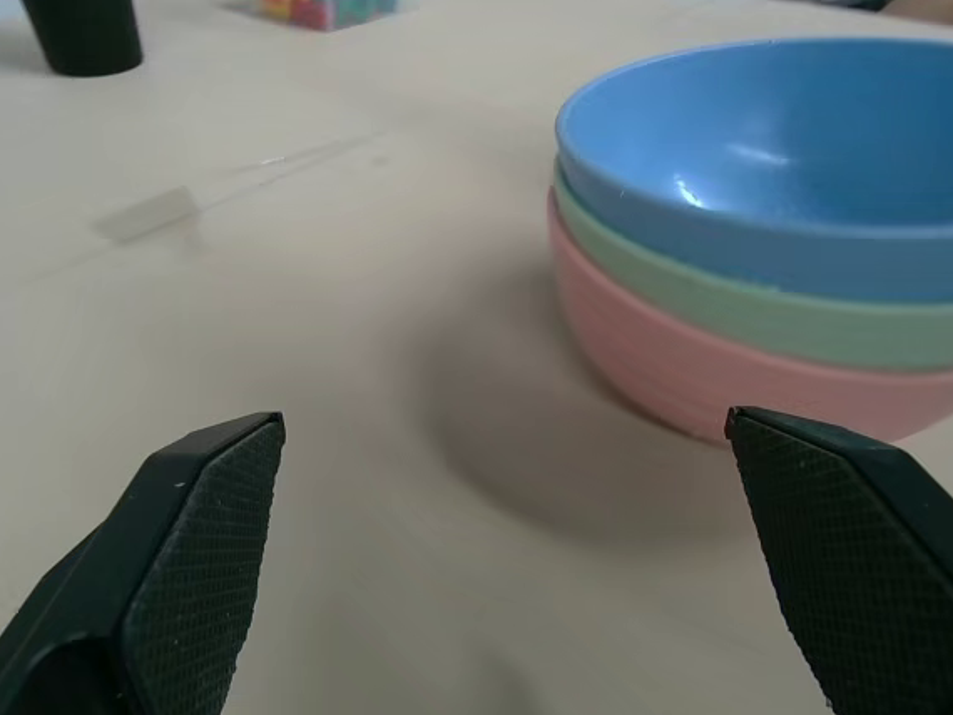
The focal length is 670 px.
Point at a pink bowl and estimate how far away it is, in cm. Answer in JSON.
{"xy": [677, 371], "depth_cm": 16.4}
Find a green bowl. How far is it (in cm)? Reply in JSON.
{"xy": [835, 331], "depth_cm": 13.8}
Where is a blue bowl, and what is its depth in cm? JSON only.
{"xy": [811, 167], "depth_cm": 23.5}
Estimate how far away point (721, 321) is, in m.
0.15
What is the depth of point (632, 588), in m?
0.17
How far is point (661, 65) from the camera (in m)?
0.22
